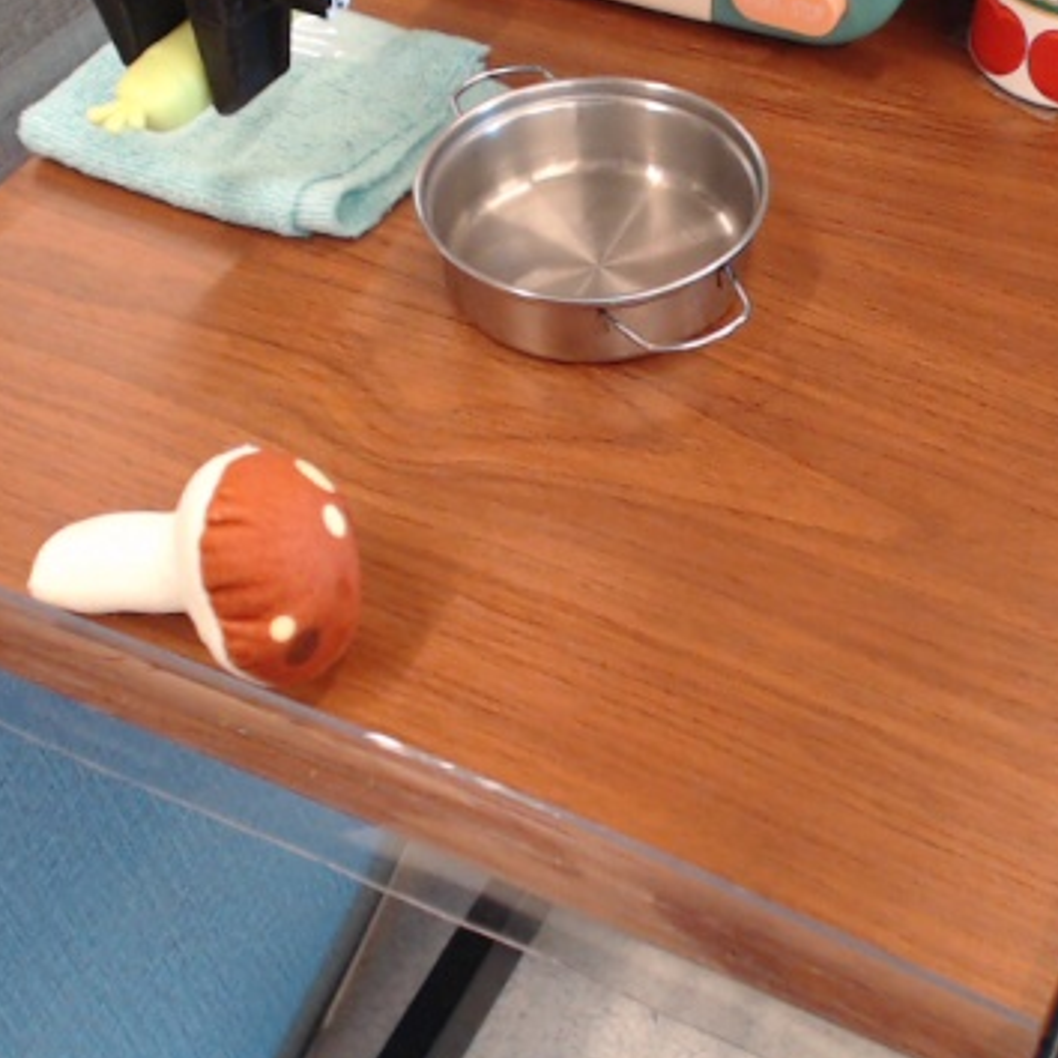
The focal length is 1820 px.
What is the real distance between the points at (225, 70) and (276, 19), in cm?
2.3
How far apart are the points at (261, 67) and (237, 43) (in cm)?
2.4
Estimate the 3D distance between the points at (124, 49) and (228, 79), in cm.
3.8
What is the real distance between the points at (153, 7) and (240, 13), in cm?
4.6
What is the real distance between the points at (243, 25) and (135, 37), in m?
0.045
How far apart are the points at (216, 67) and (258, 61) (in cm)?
1.5
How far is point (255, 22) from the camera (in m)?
0.511
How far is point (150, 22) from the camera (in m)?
0.521
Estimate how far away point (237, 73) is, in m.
0.505
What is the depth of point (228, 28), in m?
0.492
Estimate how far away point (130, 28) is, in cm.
51.4
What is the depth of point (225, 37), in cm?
49.6
